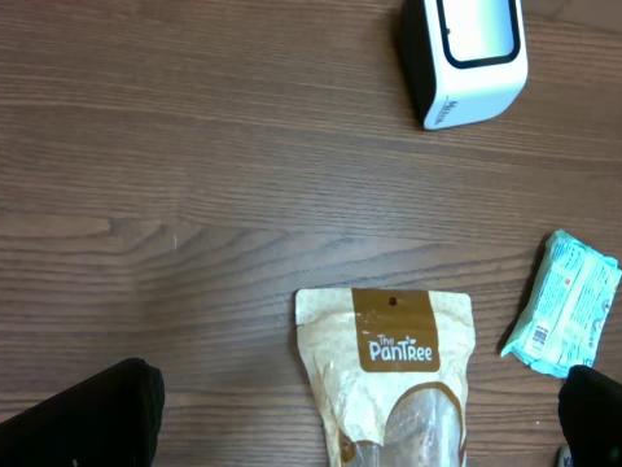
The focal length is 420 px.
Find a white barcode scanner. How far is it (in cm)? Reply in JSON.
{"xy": [461, 34], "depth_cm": 33.1}
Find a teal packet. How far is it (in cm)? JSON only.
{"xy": [556, 335], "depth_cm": 35.9}
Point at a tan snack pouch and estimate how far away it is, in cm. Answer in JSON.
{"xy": [386, 339], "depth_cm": 31.5}
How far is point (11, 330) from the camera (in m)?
0.29
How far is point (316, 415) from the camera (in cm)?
32.4
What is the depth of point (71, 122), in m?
0.32
